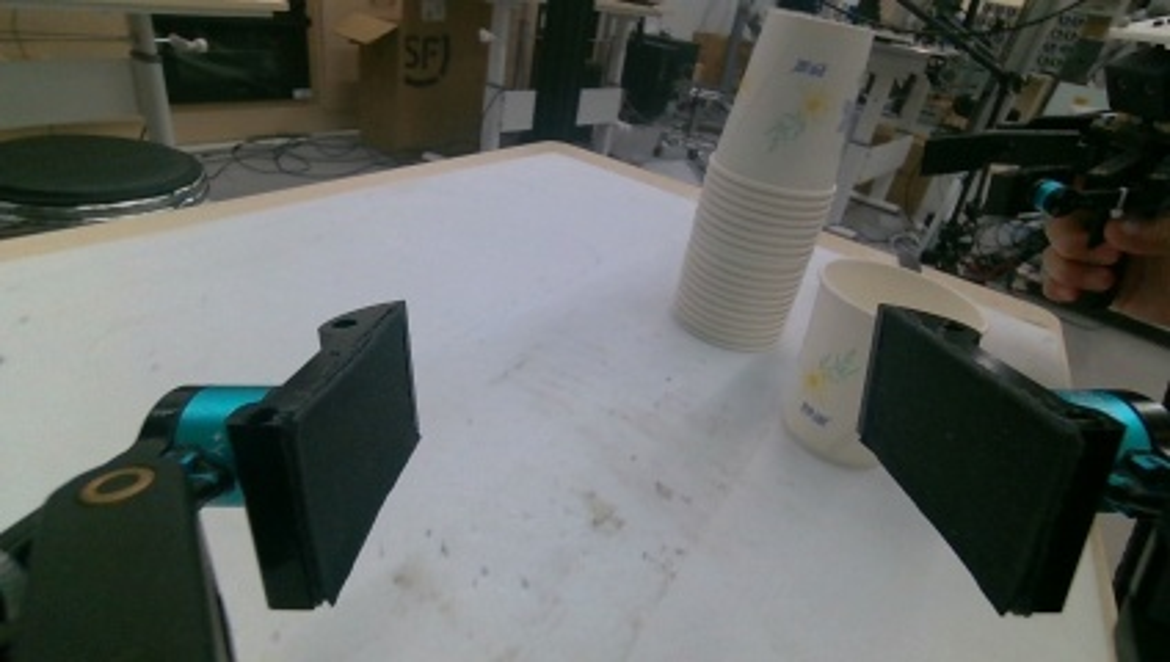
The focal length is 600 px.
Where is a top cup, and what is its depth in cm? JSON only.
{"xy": [782, 142], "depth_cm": 30.2}
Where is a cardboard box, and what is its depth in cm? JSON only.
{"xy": [415, 34], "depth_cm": 230.0}
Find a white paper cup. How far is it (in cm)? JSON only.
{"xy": [862, 282], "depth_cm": 29.2}
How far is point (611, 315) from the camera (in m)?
0.369
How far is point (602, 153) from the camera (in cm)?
293.4
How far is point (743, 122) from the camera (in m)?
0.312
